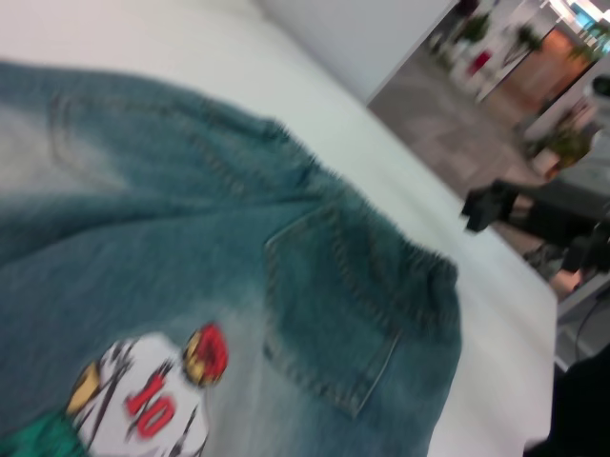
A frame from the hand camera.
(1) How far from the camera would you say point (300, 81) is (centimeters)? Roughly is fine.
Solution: 74
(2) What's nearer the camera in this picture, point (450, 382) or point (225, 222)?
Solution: point (225, 222)
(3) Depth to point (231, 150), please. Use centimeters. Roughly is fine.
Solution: 43
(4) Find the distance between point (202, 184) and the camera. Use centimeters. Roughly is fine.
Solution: 38
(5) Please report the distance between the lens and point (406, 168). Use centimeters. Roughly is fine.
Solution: 75
